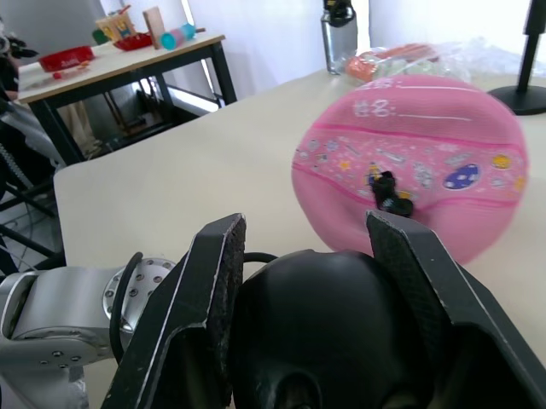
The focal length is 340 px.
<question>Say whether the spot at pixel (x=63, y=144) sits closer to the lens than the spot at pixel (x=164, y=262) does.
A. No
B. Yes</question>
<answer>A</answer>
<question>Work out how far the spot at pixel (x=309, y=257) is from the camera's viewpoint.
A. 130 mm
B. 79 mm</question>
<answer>B</answer>
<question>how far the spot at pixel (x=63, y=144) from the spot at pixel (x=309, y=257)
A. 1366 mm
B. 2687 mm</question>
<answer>A</answer>
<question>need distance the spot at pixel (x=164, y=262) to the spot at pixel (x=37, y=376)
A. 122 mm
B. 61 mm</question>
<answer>A</answer>
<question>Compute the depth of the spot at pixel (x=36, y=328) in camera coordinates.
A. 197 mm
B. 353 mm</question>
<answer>A</answer>
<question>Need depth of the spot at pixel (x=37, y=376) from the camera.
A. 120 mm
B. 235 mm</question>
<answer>B</answer>
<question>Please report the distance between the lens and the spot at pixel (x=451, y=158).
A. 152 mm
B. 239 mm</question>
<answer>B</answer>
